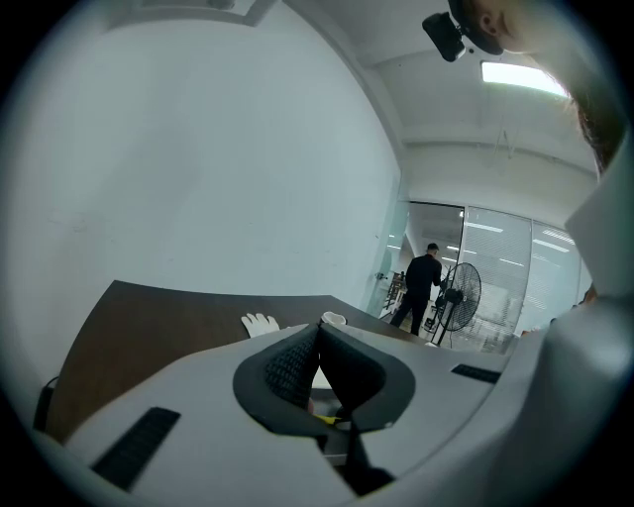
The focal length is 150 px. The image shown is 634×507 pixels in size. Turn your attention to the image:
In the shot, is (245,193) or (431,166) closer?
(245,193)

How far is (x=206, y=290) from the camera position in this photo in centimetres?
54.3

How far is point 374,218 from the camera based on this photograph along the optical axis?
59.95 inches

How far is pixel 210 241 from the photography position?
0.516 metres

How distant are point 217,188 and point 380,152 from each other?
1.594 metres

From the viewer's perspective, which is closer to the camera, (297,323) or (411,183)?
(297,323)

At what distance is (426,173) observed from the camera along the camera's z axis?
2.187 metres

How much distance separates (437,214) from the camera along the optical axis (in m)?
2.202

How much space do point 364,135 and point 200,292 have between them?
5.212 ft

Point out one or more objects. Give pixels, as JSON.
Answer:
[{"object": "fan", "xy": [460, 294]}, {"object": "person", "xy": [423, 288]}]

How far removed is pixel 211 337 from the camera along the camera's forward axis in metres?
0.328

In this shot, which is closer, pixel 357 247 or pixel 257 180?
pixel 257 180

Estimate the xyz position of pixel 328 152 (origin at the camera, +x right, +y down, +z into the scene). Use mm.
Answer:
(65, -646, 840)

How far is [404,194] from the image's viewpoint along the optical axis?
2095mm

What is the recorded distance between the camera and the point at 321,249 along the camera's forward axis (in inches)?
39.71

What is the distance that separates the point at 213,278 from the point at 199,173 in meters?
0.419

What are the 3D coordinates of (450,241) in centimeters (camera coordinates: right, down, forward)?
(252.0, -24.3, 231.2)

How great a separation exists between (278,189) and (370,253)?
129.1 centimetres
